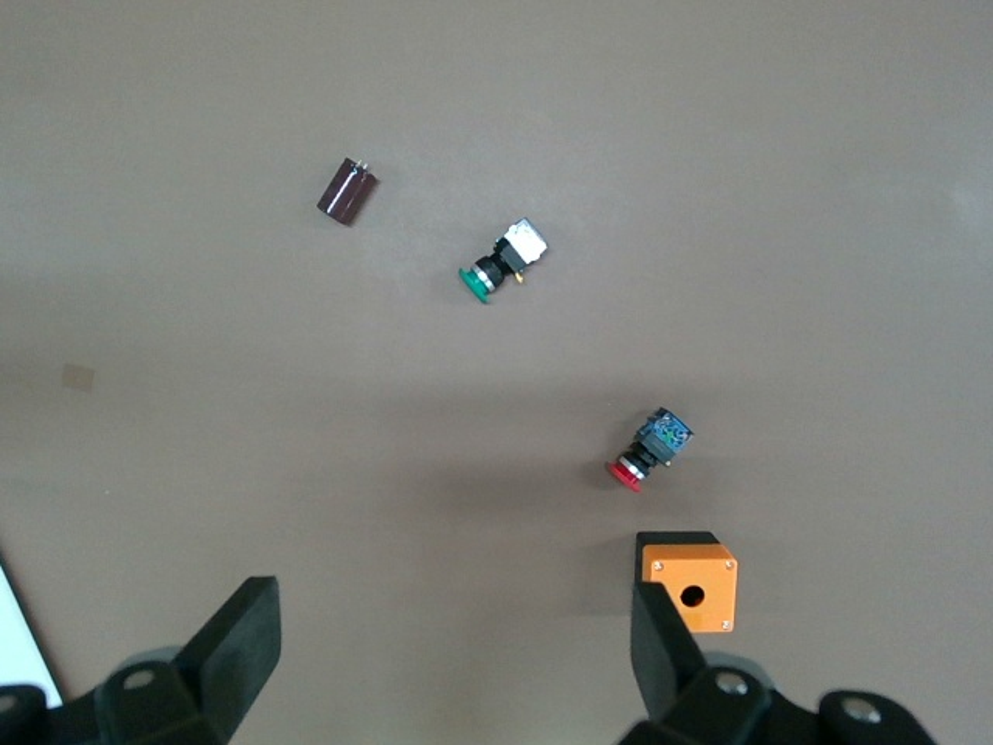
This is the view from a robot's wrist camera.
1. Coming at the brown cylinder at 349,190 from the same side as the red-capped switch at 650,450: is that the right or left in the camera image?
right
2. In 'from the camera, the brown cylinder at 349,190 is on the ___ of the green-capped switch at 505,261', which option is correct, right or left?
left
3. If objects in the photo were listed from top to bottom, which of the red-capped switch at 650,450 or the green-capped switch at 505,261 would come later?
the red-capped switch
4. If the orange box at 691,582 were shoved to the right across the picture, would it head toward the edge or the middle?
the edge
